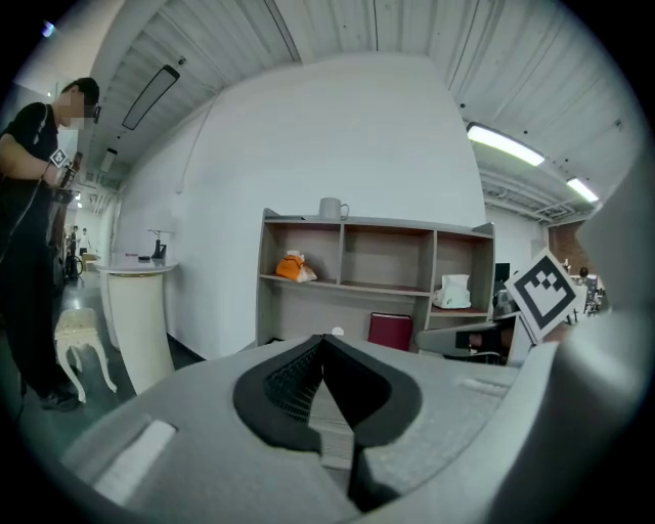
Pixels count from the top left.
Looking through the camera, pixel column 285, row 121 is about 712 mm away.
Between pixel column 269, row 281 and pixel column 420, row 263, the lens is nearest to pixel column 420, row 263.
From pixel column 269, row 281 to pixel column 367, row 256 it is 427 mm.
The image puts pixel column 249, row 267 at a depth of 729 mm.
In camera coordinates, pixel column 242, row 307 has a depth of 738 mm.
